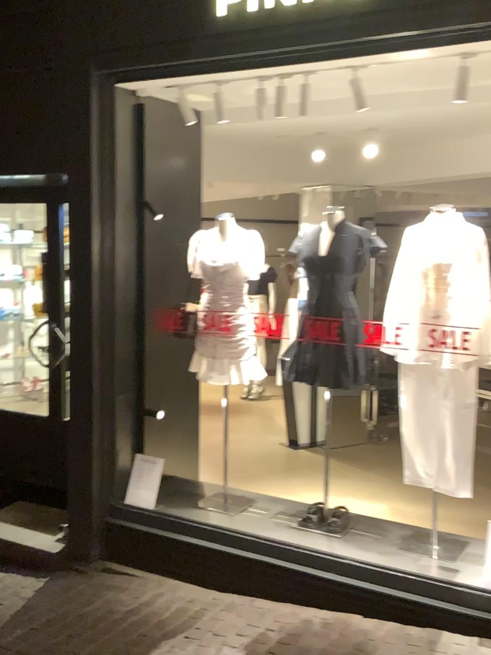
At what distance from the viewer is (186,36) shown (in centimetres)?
397

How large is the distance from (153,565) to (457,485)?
5.74 ft

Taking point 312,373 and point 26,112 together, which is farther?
point 26,112

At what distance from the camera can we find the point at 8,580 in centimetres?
431

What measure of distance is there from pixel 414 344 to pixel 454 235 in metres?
0.56

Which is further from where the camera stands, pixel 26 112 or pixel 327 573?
pixel 26 112

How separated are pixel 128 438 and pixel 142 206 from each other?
1428 mm

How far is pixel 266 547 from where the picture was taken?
409 cm

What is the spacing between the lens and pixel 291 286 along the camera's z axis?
4178 mm

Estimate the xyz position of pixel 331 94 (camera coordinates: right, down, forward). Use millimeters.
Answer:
(471, -1281, 4233)

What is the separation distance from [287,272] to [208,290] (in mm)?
485

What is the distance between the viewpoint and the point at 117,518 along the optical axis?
4.52 metres

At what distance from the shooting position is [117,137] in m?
4.37

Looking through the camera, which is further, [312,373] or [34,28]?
[34,28]

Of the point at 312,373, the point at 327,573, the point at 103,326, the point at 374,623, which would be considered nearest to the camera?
the point at 374,623

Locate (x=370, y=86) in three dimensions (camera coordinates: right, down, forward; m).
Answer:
(0.67, -1.28, 4.11)

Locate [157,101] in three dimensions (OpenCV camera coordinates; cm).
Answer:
(-54, -137, 467)

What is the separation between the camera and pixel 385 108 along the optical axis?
4.41 meters

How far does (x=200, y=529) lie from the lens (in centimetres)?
430

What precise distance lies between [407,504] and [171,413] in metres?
1.56

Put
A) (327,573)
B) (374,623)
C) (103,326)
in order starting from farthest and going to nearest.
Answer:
(103,326) > (327,573) > (374,623)

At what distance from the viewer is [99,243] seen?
4.39 metres

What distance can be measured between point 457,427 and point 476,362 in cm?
34
